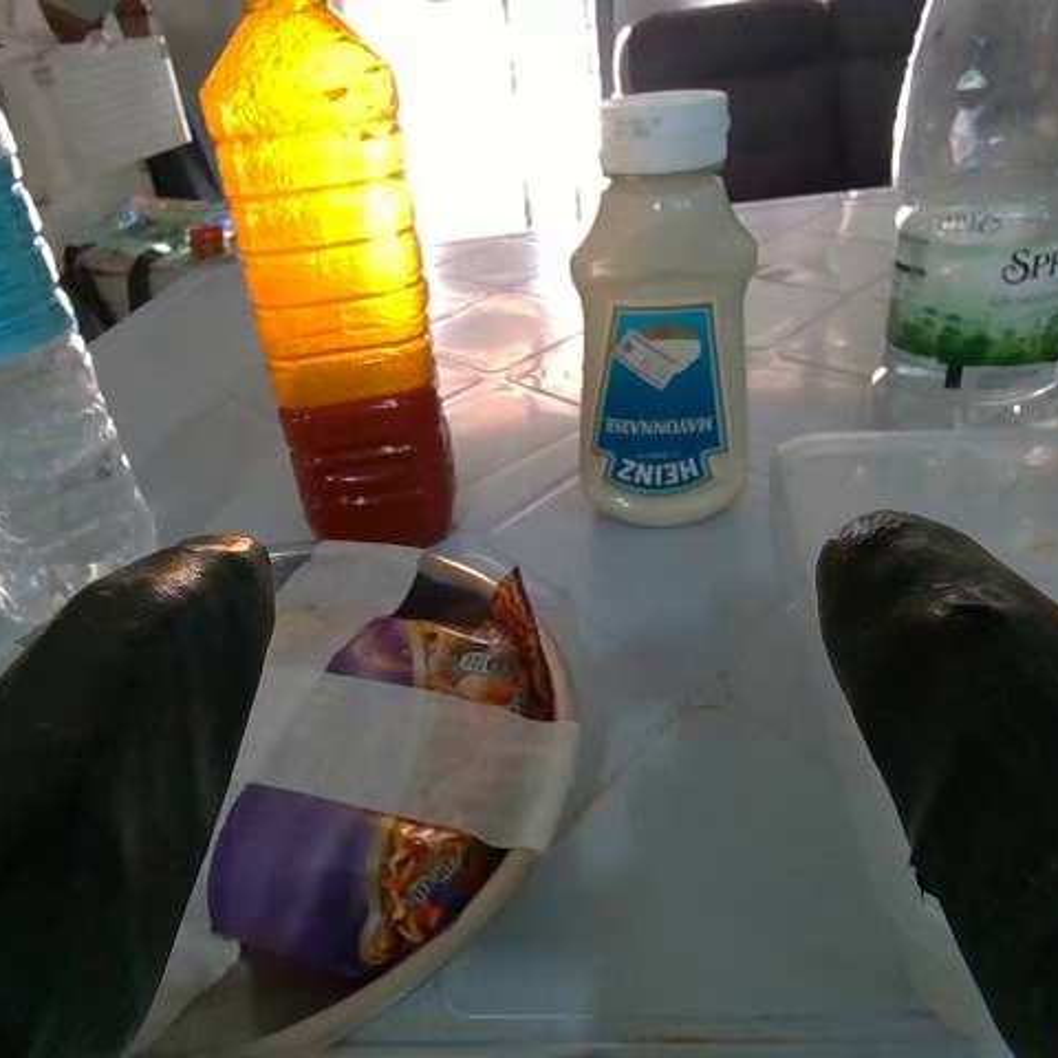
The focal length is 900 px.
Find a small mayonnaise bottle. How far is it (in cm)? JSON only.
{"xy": [666, 309], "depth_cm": 28.7}
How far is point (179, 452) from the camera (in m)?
0.45
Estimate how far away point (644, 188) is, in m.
0.27
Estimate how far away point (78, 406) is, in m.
0.29
